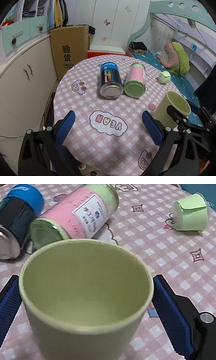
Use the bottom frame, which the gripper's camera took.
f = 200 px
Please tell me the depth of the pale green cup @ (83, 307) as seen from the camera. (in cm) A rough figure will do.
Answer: 16
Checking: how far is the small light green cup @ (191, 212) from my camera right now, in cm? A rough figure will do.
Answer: 28
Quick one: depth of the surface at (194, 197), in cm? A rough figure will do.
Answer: 29
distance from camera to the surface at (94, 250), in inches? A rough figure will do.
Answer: 5
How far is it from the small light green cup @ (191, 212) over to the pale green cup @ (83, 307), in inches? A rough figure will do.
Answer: 9
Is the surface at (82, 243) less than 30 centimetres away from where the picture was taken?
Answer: Yep
